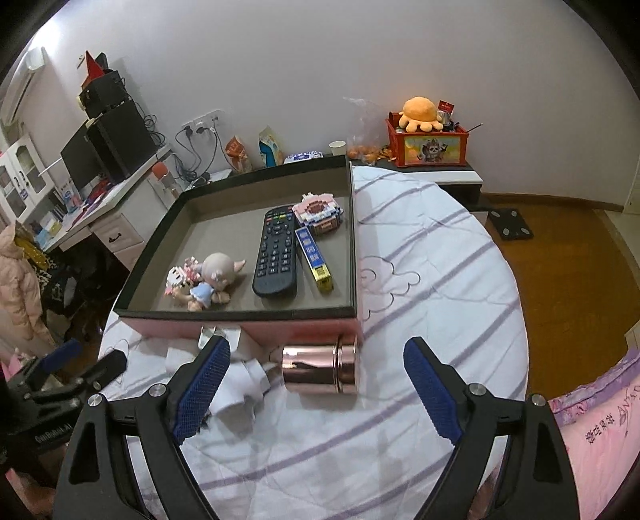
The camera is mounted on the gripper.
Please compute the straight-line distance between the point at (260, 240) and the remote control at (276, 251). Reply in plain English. Straight-line distance, the point at (260, 240) to the remote control at (276, 251): 58 mm.
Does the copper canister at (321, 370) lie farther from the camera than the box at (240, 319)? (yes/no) No.
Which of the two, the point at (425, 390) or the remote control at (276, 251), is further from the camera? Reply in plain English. In terms of distance to the camera, between the point at (425, 390) and the remote control at (276, 251) the larger belongs to the remote control at (276, 251).
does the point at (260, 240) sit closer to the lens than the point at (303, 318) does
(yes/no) No.
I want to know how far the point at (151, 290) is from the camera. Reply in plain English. The distance between the lens and the point at (151, 290) is 288 mm.
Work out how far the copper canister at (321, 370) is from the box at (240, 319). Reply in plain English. The vector from the copper canister at (321, 370) to the box at (240, 319) has a length of 73 mm.
